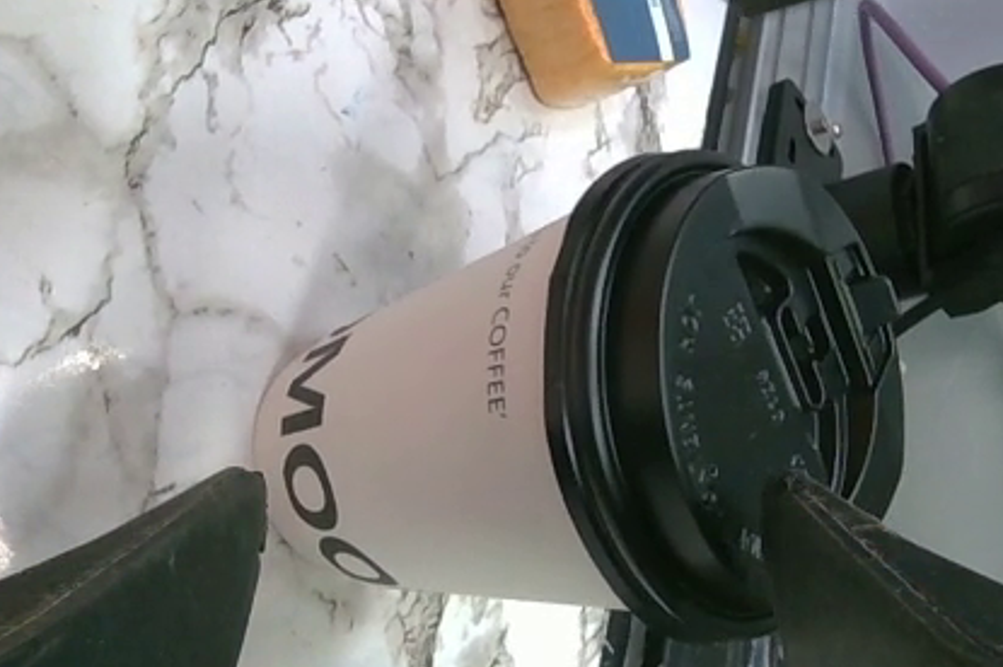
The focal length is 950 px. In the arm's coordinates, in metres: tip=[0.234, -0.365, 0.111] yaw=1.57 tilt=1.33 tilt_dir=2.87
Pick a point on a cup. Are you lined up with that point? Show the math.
Cup: pixel (472, 426)
Spot straight below the gripper: (509, 495)
Offset right in the picture ≈ 0.003 m
Offset up in the picture ≈ 0.014 m
Picture right, in the arm's axes = (cos(yaw), sin(yaw)) = (cos(1.57), sin(1.57)) = (0.001, 1.000)
Picture up, in the arm's axes = (-sin(yaw), cos(yaw)) = (-1.000, 0.001)
Move = offset right · picture right + offset up · picture up = 0.003 · (0.001, 1.000) + 0.014 · (-1.000, 0.001) = (-0.014, 0.003) m
Target = tip + move = (0.234, -0.365) + (-0.014, 0.003) = (0.220, -0.362) m
Length of the move = √((-0.014)² + 0.003²) = 0.014 m
Lined up (within 0.02 m)? 0.014 < 0.02, so yes
